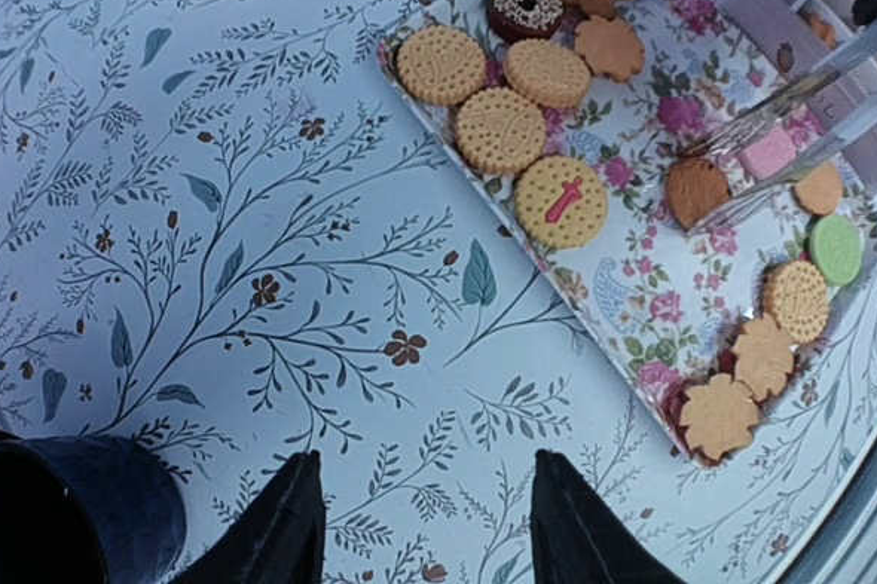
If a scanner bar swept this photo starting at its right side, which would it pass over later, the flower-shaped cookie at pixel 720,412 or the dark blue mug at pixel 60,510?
The dark blue mug.
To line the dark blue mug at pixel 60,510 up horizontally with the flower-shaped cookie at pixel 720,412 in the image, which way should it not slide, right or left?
Left.
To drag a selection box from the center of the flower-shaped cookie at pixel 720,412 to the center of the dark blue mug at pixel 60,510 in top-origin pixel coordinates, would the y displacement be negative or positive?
Positive.
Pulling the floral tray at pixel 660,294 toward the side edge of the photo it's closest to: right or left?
Right.
